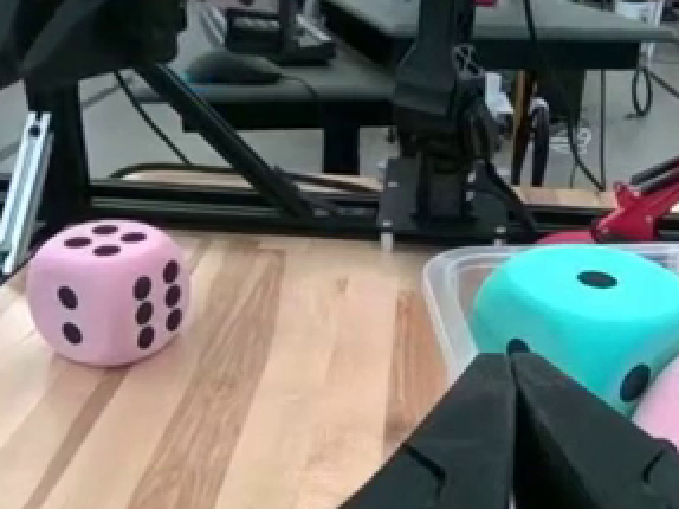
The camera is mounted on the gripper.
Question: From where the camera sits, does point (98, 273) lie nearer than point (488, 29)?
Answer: Yes.

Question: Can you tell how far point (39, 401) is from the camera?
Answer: Roughly 515 millimeters.

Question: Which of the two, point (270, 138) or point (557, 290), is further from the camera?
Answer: Point (270, 138).

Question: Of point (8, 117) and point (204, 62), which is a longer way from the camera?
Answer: Point (8, 117).

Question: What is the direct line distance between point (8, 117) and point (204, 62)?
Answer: Roughly 3132 millimeters.

